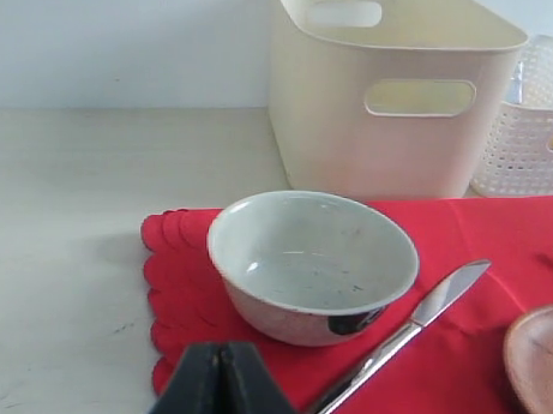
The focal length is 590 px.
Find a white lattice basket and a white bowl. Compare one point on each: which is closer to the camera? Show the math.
White lattice basket: pixel (542, 150), depth ≈ 48.1 cm
White bowl: pixel (313, 264), depth ≈ 40.4 cm
Comparison: 40.4 < 48.1
Answer: white bowl
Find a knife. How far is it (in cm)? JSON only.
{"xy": [454, 286], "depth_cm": 38.9}
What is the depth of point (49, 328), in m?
0.37
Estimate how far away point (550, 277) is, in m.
0.41
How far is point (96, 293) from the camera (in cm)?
39.8
